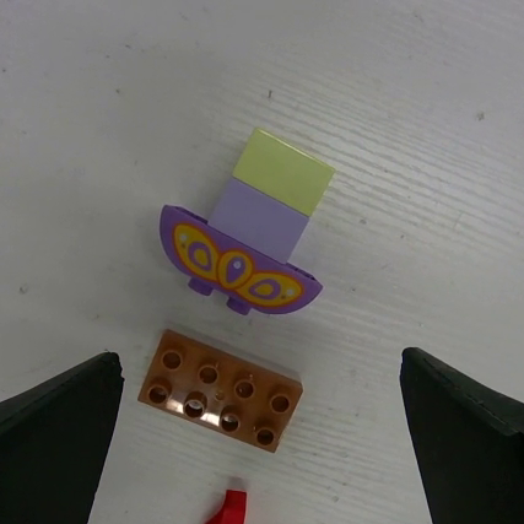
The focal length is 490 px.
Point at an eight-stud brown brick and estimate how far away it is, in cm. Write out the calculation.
Position in the image: (220, 405)
Opposite edges: (151, 362), (290, 417)
Size in pixels = sqrt((290 - 151)^2 + (417 - 362)^2) = 149 px
Actual size: about 6.2 cm
Depth = focal length * actual size / size in pixels = 490 * 6.2 / 149 = 20.4 cm
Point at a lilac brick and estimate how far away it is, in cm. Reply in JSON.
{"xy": [260, 215], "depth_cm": 17.1}
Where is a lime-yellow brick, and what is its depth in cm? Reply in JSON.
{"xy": [285, 171], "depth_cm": 16.9}
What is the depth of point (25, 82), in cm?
19.0
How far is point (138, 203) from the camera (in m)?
0.199
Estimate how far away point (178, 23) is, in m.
0.189
